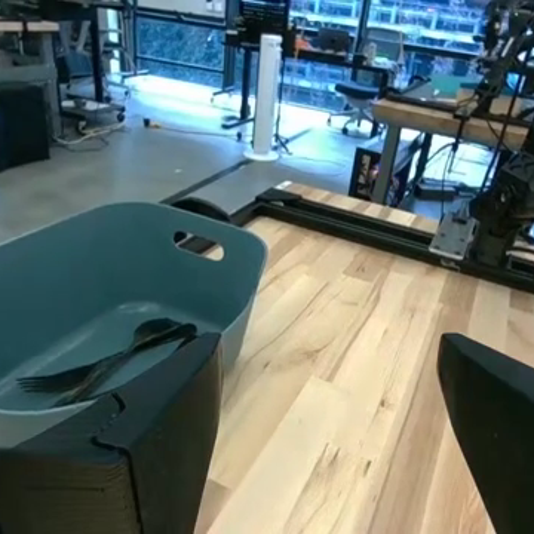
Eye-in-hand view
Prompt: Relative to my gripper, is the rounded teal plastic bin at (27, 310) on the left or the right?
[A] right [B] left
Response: [B] left

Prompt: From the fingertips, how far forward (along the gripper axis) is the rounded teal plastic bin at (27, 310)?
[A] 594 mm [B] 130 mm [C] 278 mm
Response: [C] 278 mm

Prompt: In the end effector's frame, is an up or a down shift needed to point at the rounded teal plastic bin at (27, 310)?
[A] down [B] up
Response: [A] down

